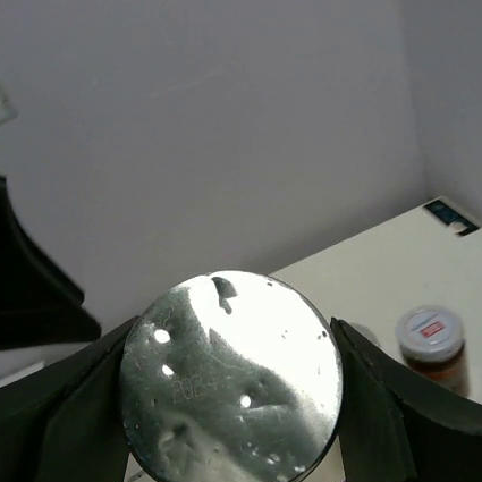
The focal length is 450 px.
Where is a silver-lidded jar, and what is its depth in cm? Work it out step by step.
Pixel: (231, 368)
Opposite edges: (120, 388), (341, 388)
Apparent size = 341 - 120 = 221 px
True size ≈ 5.4 cm
Distance from the camera = focal length · true size / apparent size = 450 · 5.4 / 221 = 11.0 cm
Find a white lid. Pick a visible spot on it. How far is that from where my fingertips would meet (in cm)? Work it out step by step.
Where the fingertips would meet: pixel (240, 328), depth ≈ 14.9 cm
White lid: pixel (429, 331), depth ≈ 41.9 cm
Forward = object depth - fingertip depth = 41.9 - 14.9 = 27.0 cm
Right of the fingertips ≈ 16.7 cm
Down from the fingertips ≈ 3.3 cm
Straight-line distance = √(forward² + right² + down²) = √(27.0² + 16.7² + 3.3²) = 31.9 cm
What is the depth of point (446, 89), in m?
0.59
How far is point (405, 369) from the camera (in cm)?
10.0
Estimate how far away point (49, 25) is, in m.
0.52
